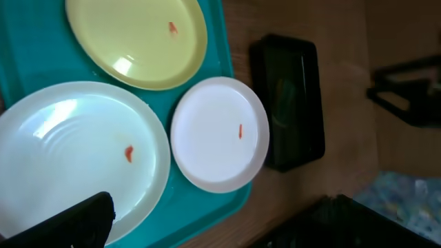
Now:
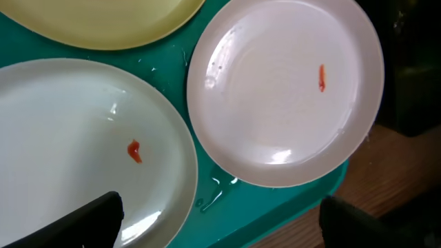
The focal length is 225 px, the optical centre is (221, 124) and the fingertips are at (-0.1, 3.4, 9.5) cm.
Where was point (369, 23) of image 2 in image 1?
[263, 107]
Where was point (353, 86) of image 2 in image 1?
[254, 139]
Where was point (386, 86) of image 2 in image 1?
[270, 142]
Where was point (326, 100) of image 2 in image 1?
[241, 144]
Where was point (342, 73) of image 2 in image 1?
[250, 130]
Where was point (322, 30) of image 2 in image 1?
[241, 106]
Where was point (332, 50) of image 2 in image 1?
[246, 117]
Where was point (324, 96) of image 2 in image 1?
[239, 142]
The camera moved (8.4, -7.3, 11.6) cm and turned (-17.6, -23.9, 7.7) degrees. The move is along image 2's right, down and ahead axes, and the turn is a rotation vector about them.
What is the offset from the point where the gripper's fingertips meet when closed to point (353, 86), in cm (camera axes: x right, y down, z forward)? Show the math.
In image 1: (254, 139)
Lens distortion: small
Without the rotation = (254, 139) rotated by (17.6, 23.9, -7.7) degrees = (364, 51)
Parallax in y = 51 - 86 = -35 px
Pixels from centre = 51 - 124 = -73 px
Depth = (focal length · move down - pixels from centre · move ahead) / parallax = (225 · (-7.3) - (-73) · 11.6) / (-35) = (-1642.5 - (-846.8)) / (-35) = -795.7 / (-35) = 22.7 cm
Right of the camera ≈ 13.5 cm
Down from the camera ≈ -3.9 cm
Offset = (right, down, depth) - fingertips = (13.5, -3.9, 22.7) - (-0.1, 3.4, 9.5) = (13.6, -7.3, 13.2) cm
Between the fingers? no
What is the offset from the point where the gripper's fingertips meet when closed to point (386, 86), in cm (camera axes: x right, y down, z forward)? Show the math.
In image 1: (270, 142)
Lens distortion: small
Without the rotation = (270, 142) rotated by (17.6, 23.9, -7.7) degrees = (387, 51)
Parallax in y = 51 - 86 = -35 px
Pixels from centre = 51 - 124 = -73 px
Depth = (focal length · move down - pixels from centre · move ahead) / parallax = (225 · (-7.3) - (-73) · 11.6) / (-35) = (-1642.5 - (-846.8)) / (-35) = -795.7 / (-35) = 22.7 cm
Right of the camera ≈ 17.0 cm
Down from the camera ≈ -3.9 cm
Offset = (right, down, depth) - fingertips = (17.0, -3.9, 22.7) - (-0.1, 3.4, 9.5) = (17.1, -7.3, 13.2) cm
Between the fingers? no
